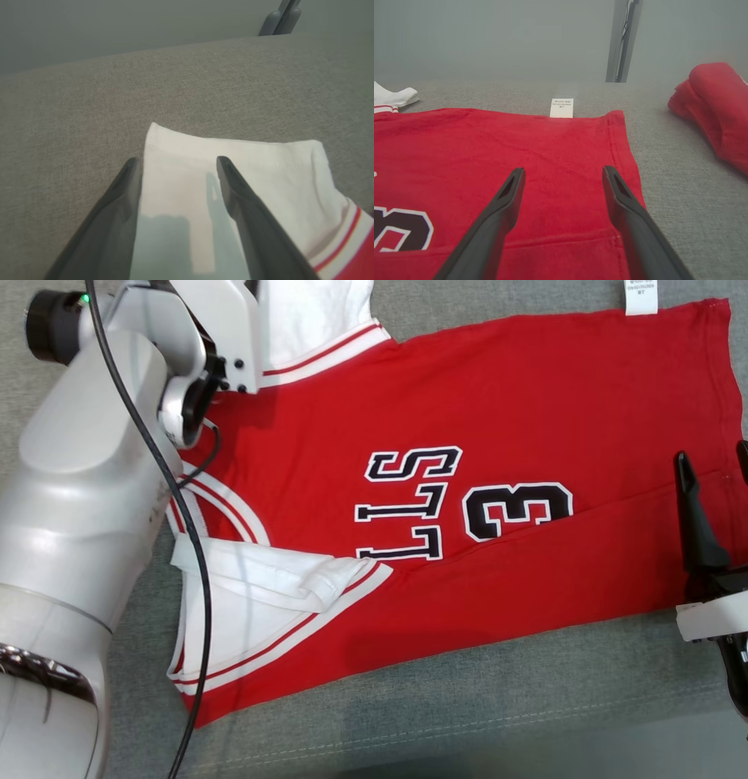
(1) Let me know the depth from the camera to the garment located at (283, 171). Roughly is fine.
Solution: 14 cm
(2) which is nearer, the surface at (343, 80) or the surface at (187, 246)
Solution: the surface at (187, 246)
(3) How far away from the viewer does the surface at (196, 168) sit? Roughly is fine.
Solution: 13 cm
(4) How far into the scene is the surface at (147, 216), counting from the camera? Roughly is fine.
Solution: 12 cm
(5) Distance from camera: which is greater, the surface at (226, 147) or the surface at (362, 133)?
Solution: the surface at (362, 133)
